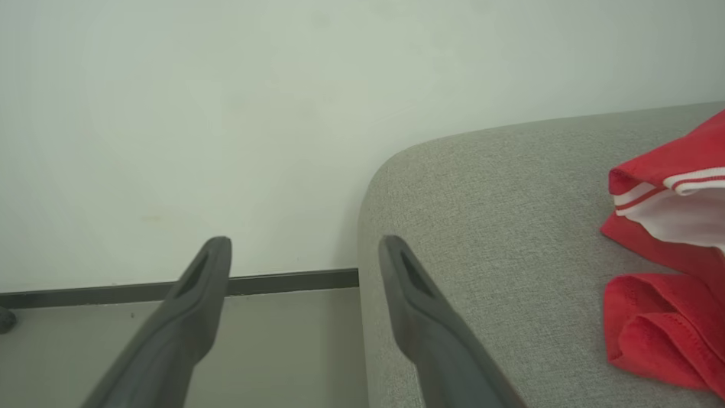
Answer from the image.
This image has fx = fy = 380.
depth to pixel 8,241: 62 centimeters
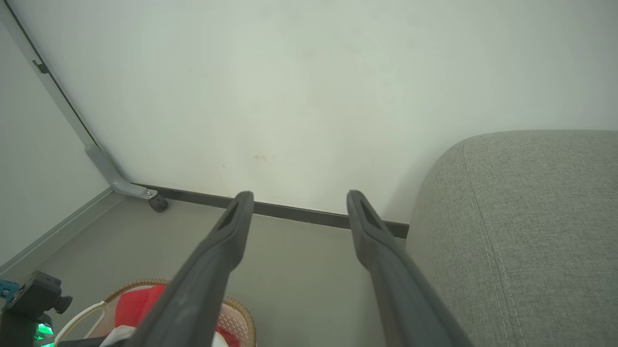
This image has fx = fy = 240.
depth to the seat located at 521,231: 18 centimeters
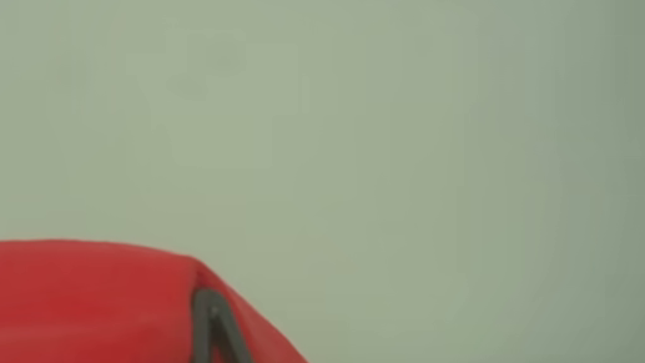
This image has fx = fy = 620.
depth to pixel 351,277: 60 centimeters
